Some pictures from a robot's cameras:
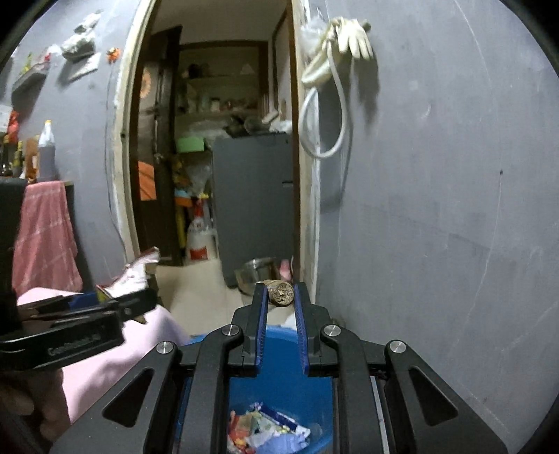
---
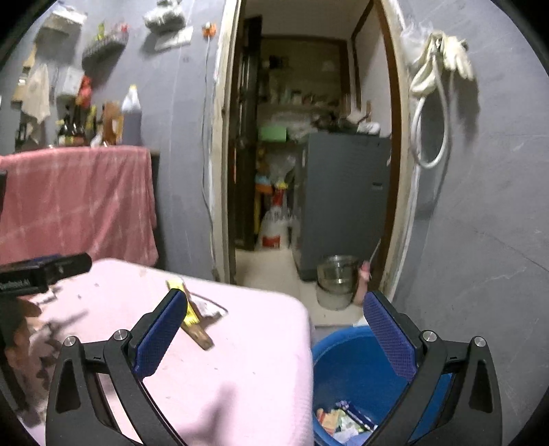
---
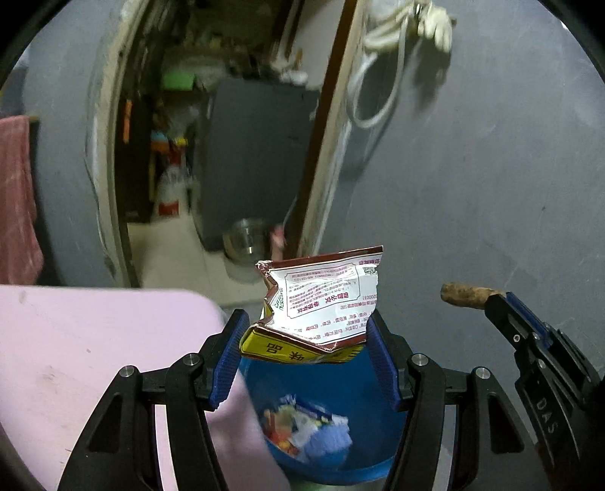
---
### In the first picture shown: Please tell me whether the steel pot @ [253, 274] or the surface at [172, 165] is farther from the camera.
surface at [172, 165]

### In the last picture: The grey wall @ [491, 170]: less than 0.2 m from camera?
no

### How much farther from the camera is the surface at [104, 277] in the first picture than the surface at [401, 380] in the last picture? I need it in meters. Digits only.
0.593

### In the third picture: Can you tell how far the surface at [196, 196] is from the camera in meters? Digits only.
1.148

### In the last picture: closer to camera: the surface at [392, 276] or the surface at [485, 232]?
surface at [485, 232]

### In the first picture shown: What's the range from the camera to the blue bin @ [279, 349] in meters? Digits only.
0.344

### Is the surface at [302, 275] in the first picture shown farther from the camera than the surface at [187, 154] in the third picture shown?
no

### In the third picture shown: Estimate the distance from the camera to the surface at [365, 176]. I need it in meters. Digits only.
0.754

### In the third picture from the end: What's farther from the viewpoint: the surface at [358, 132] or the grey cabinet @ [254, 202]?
grey cabinet @ [254, 202]

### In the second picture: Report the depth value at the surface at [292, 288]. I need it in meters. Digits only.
1.171

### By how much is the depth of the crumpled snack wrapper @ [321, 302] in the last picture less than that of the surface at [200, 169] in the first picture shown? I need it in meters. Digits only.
1.648

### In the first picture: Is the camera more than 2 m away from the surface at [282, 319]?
no

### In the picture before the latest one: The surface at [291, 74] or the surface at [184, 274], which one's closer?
surface at [184, 274]

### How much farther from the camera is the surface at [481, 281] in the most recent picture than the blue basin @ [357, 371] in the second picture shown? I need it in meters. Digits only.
0.107

